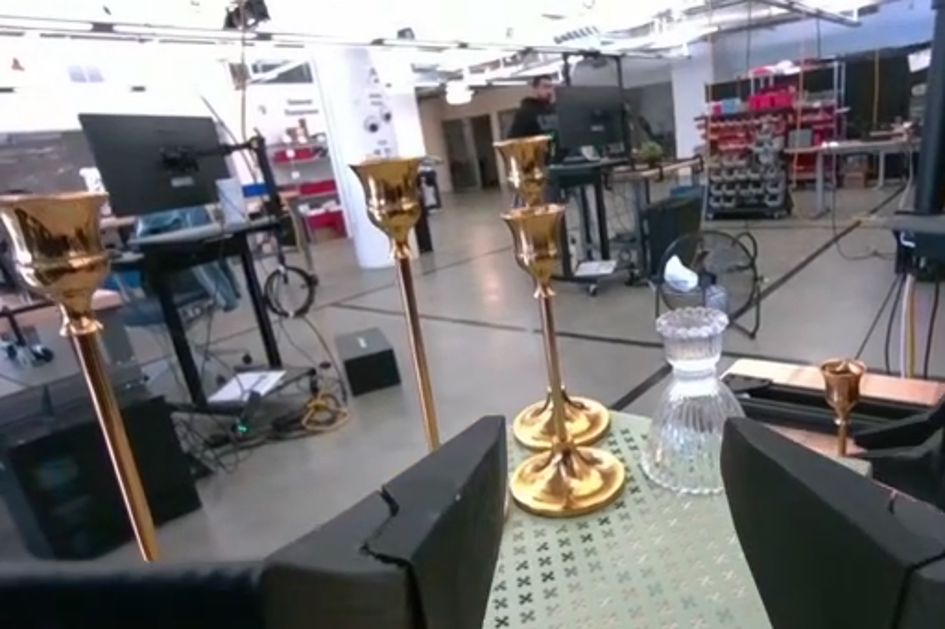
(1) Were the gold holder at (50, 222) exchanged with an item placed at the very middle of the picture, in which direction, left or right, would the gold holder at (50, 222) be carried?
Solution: Right.
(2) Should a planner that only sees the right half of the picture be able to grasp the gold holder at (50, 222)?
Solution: No.
